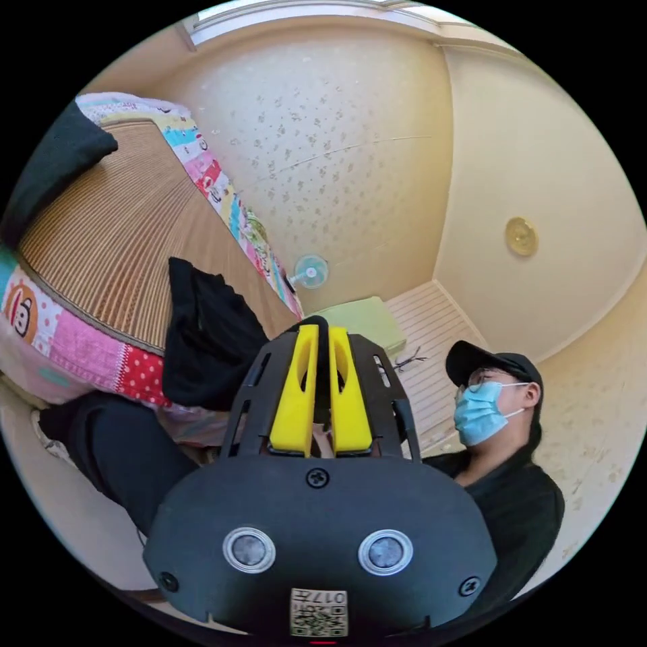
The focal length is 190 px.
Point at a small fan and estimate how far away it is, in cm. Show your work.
Pixel: (311, 270)
Edge pixels: (304, 287), (318, 255)
Size in pixels = √((318 − 304)² + (287 − 255)²) = 35 px
True size ≈ 35.9 cm
Distance = focal length × true size / size in pixels = 190 × 35.9 / 35 = 194.9 cm
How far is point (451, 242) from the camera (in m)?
2.426
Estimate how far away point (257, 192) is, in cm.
132.6
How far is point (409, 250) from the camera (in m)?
2.567
